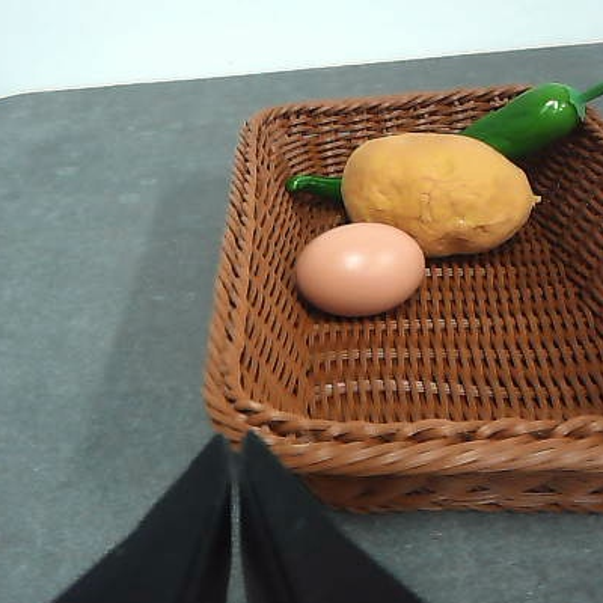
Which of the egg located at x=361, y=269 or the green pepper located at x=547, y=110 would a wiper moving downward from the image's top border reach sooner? the green pepper
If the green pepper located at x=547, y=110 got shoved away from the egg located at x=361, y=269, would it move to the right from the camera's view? yes
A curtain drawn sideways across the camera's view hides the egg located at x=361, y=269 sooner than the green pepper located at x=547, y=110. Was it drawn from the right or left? left
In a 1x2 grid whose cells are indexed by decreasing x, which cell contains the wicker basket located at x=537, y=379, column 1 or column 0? column 0
